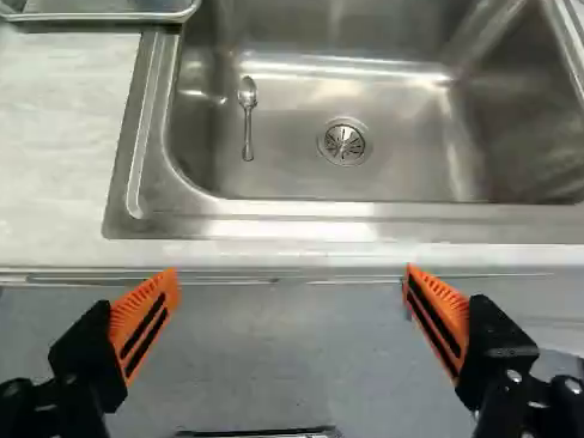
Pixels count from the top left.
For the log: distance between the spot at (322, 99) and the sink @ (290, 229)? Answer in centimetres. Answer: Estimated: 37.6 cm.
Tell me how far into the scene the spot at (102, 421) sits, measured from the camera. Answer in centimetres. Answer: Its depth is about 9.3 cm.
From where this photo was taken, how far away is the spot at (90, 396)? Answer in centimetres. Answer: Roughly 10.1 cm from the viewpoint.
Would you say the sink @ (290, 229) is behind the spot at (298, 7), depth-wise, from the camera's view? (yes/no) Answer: No
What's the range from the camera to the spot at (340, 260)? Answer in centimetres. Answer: About 29.4 cm.
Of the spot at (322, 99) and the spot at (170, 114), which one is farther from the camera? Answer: The spot at (322, 99) lies farther out.
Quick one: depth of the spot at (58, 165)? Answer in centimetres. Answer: Its depth is about 28.8 cm.
